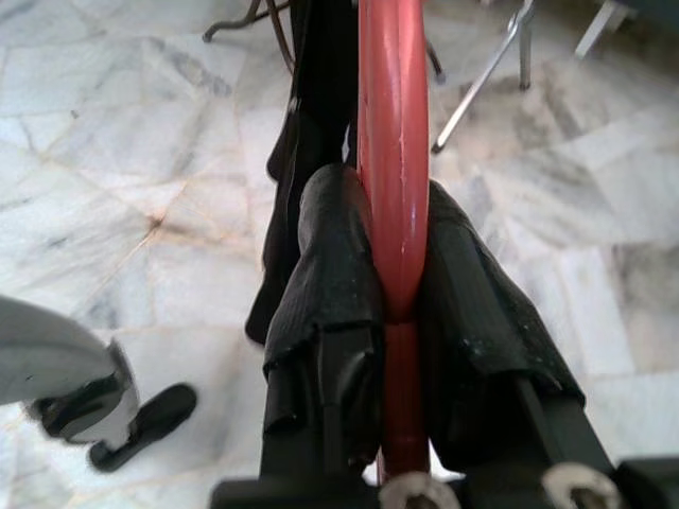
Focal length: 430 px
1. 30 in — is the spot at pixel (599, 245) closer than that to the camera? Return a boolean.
False
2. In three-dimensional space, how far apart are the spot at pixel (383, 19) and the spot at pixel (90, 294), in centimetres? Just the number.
99.8
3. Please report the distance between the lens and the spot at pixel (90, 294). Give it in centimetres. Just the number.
89.9
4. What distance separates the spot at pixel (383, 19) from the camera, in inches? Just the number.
2.4
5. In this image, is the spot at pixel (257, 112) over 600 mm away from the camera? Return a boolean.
True
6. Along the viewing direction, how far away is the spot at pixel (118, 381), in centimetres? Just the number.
45.5
